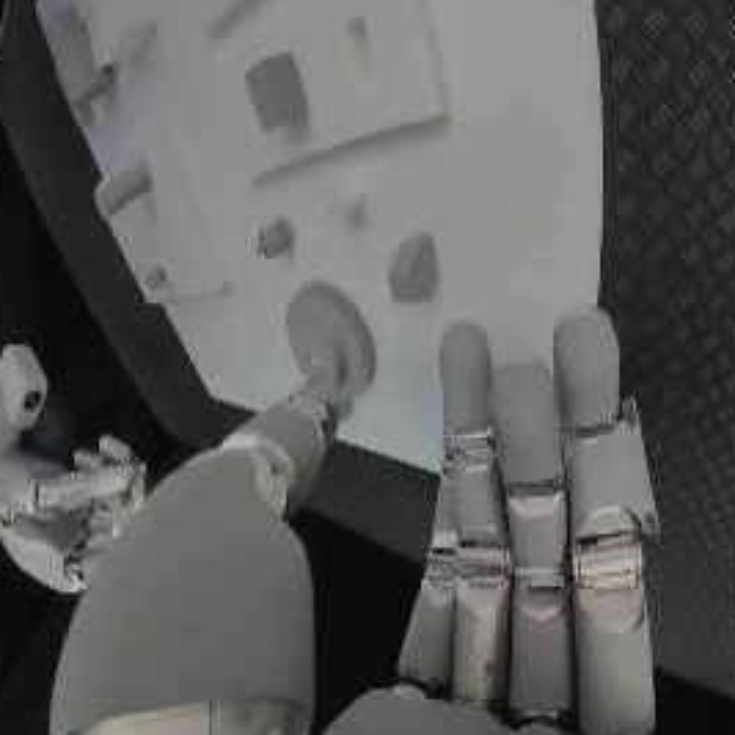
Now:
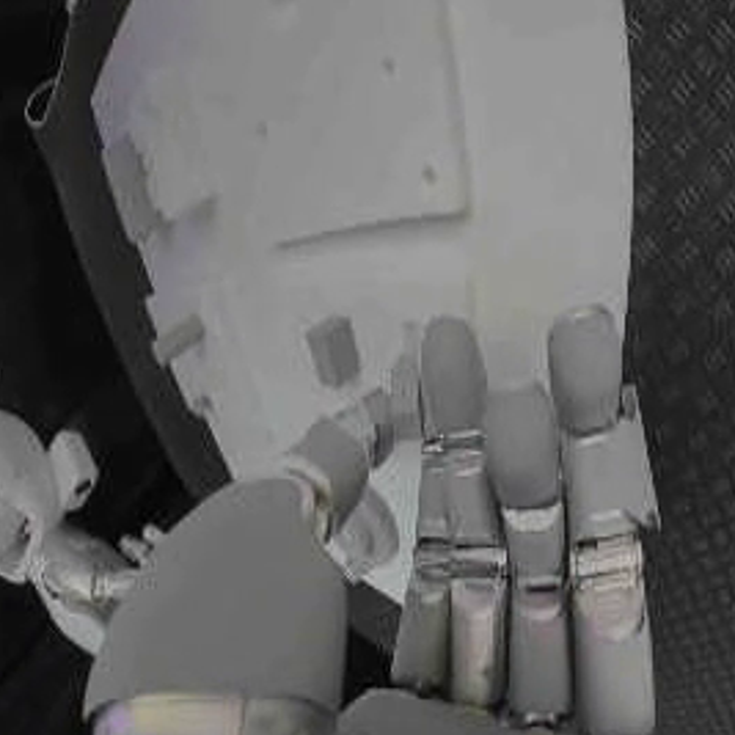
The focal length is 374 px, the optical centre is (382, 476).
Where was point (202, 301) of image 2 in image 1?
[149, 148]
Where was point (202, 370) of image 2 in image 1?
[153, 230]
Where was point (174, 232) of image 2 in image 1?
[117, 83]
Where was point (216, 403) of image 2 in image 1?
[170, 274]
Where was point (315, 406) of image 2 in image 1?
[266, 206]
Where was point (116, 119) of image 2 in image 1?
out of view
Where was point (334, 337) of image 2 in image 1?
[276, 70]
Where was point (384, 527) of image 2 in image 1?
[352, 331]
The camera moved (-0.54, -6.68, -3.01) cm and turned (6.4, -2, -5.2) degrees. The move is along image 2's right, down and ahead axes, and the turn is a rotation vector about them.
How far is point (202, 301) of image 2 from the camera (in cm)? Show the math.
Match in image 1: (149, 148)
Lens distortion: too large to triangulate
Depth by eye ≈ 22.6 cm
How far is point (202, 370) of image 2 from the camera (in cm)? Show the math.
Match in image 1: (153, 230)
Lens distortion: too large to triangulate
Depth by eye ≈ 27.8 cm
